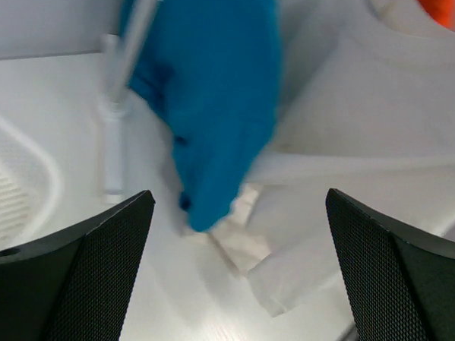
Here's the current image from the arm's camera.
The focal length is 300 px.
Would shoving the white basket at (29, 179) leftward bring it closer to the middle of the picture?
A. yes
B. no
B.
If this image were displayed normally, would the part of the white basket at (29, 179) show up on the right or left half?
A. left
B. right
A.
